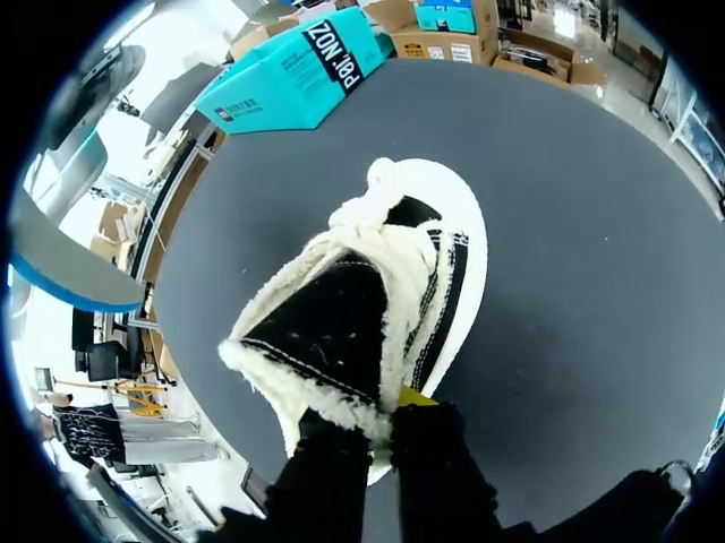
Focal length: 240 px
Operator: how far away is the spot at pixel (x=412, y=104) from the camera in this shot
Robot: 0.243 meters
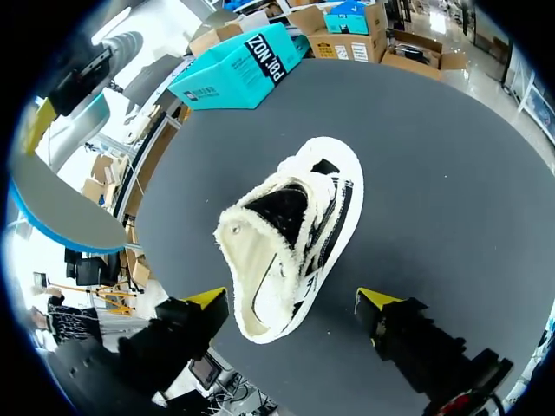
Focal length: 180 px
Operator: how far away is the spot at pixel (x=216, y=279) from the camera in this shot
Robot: 0.273 meters
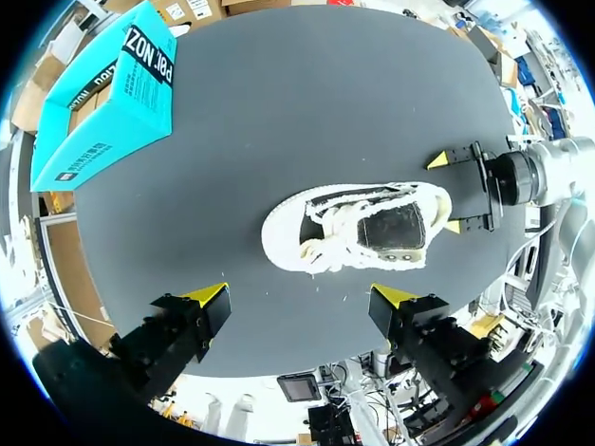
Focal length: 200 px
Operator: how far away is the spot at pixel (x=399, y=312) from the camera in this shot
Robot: 0.070 meters
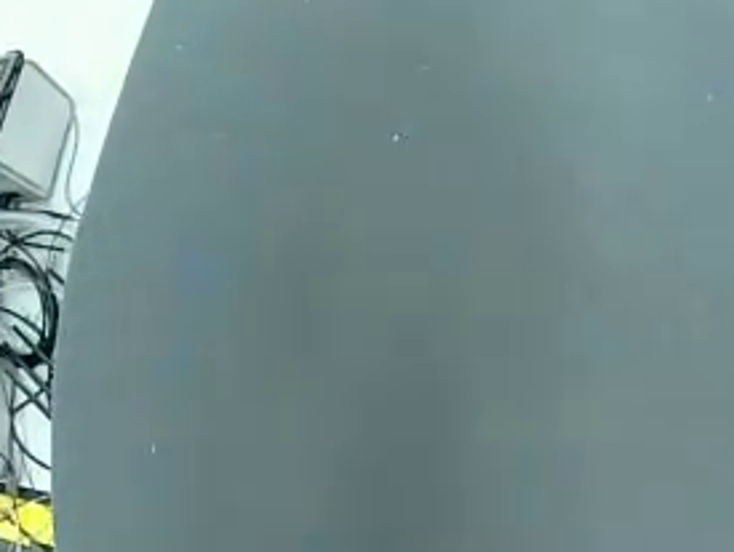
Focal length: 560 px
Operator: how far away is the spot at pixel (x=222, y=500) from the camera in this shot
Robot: 0.244 meters
